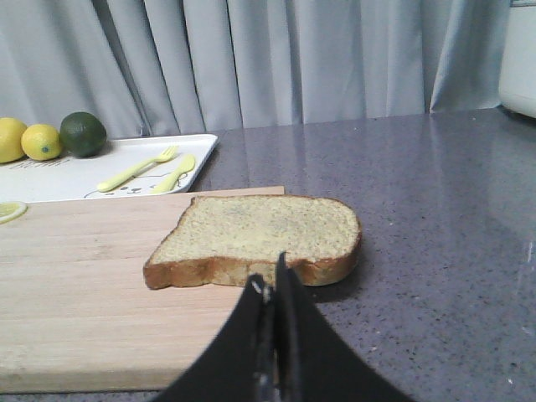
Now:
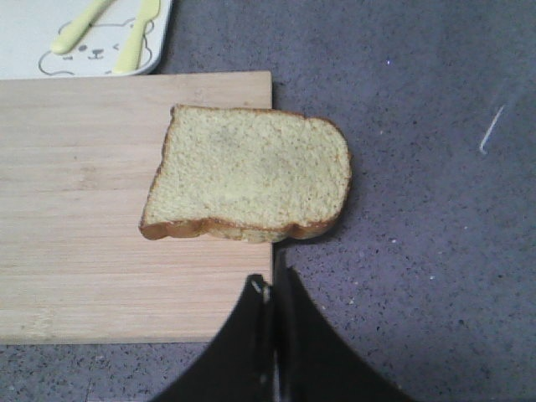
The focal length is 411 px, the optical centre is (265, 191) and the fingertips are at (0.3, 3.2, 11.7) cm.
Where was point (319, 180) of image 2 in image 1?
[328, 233]
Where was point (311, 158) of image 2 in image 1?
[319, 220]
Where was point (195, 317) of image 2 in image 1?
[187, 348]
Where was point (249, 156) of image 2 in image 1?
[259, 219]
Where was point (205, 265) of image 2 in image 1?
[206, 307]
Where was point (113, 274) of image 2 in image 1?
[106, 316]
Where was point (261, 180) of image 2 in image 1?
[270, 233]
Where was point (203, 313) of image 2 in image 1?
[198, 345]
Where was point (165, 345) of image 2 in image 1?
[148, 393]
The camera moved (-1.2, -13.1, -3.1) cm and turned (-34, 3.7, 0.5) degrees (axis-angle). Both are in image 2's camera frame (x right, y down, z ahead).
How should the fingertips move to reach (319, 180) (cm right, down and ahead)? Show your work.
In image 1: (328, 233)
Lens distortion: small
With the camera's turn undone = (328, 233) rotated by (34, -3.7, -0.5) degrees = (306, -29)
Disparity in y = -29 - 180 = -209 px
Pixels from centre = -29 - 191 = -220 px
Depth = (focal length * move down - pixels from centre * move ahead) / disparity = (411 * (-13.1) - (-220) * (-3.1)) / (-209) = (-5384.1 - 682) / (-209) = -6066.1 / (-209) = 29.0 cm
Right of the camera = (x - centre x) * depth / focal length = (319 - 265) * 29.0 / 411 = 3.8 cm
Down from the camera = (y - centre y) * depth / focal length = (180 - 191) * 29.0 / 411 = -0.8 cm
From the fingertips = (right, down, depth) - fingertips = (3.8, -0.8, 29.0) - (0.3, 3.2, 11.7) = (3.5, -4.0, 17.3) cm
Would the fingertips close on that exact spot? no
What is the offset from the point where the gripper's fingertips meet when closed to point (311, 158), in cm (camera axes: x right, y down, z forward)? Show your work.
In image 1: (319, 220)
Lens distortion: small
With the camera's turn undone = (319, 220) rotated by (34, -3.7, -0.5) degrees = (297, -46)
Disparity in y = -46 - 158 = -204 px
Pixels from centre = -46 - 191 = -237 px
Depth = (focal length * move down - pixels from centre * move ahead) / disparity = (411 * (-13.1) - (-237) * (-3.1)) / (-204) = (-5384.1 - 734.7) / (-204) = -6118.8 / (-204) = 30.0 cm
Right of the camera = (x - centre x) * depth / focal length = (311 - 265) * 30.0 / 411 = 3.4 cm
Down from the camera = (y - centre y) * depth / focal length = (158 - 191) * 30.0 / 411 = -2.4 cm
From the fingertips = (right, down, depth) - fingertips = (3.4, -2.4, 30.0) - (0.3, 3.2, 11.7) = (3.1, -5.6, 18.3) cm
Would the fingertips close on that exact spot? no
